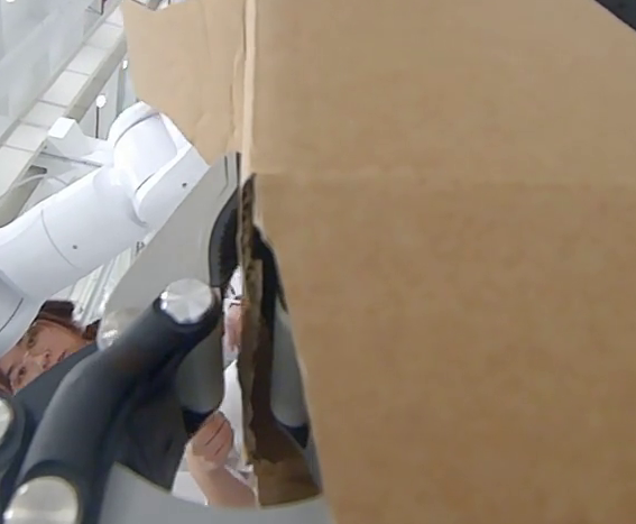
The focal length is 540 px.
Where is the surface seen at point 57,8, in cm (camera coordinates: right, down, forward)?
(-312.6, -298.4, 569.2)

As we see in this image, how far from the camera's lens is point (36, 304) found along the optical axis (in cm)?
57.2

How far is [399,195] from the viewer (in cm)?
6.3

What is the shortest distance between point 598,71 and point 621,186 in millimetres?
33

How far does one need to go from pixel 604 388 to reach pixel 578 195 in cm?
2.2

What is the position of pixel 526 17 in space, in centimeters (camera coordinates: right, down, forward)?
(4.2, -4.9, 10.2)

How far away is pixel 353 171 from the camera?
0.065 m

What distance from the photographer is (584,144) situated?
0.233ft

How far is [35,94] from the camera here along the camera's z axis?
228.26 inches

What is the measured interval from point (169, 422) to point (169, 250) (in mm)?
29

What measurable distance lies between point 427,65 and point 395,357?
49 mm

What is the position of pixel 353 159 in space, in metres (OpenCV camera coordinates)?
(0.004, -0.013, 0.066)

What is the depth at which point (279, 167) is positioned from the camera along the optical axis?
65 millimetres

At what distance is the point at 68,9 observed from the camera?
229.45 inches

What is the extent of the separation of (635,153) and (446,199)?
0.029m

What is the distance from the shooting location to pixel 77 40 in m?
6.146

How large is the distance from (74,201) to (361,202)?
1.659 feet

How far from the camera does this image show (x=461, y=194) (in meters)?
0.064
